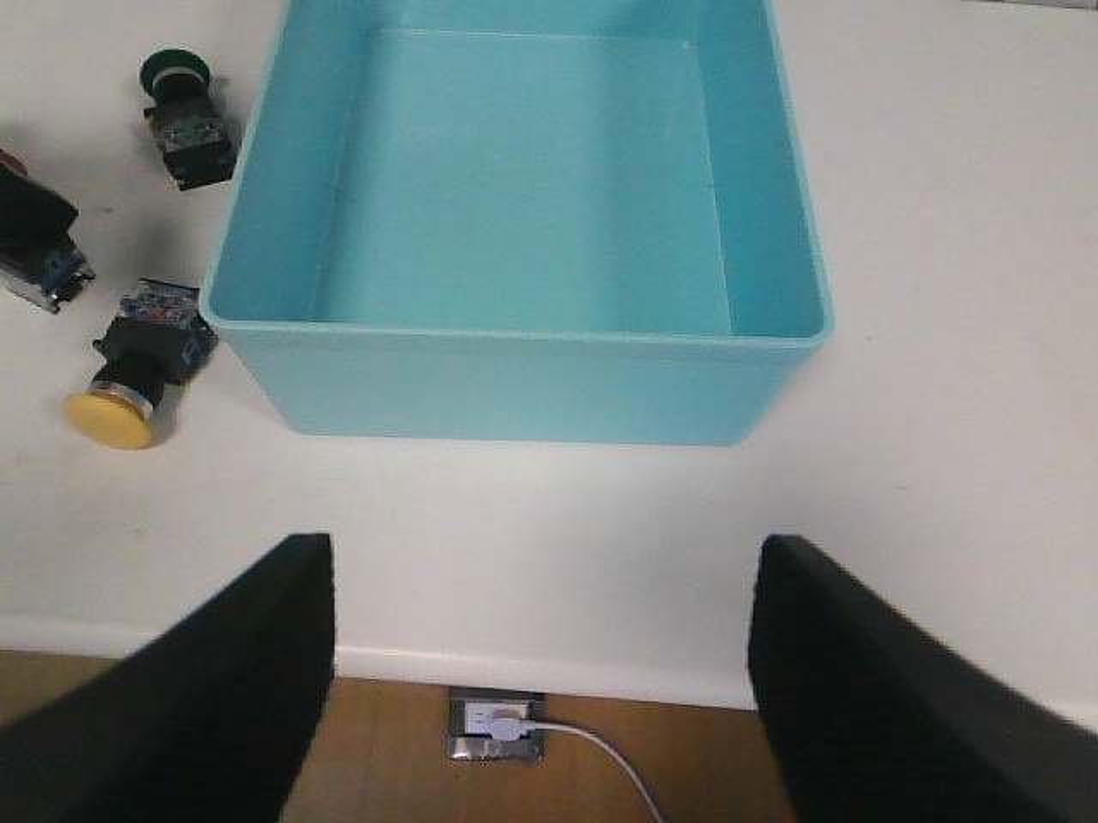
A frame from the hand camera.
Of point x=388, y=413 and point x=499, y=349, point x=388, y=413 is lower.
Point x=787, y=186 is 9 centimetres above the table.
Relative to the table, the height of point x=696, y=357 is 9 centimetres.
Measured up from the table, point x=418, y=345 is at 9 centimetres.
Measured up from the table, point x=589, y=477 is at 0 centimetres.
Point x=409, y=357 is 8 centimetres above the table.
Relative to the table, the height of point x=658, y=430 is 2 centimetres.
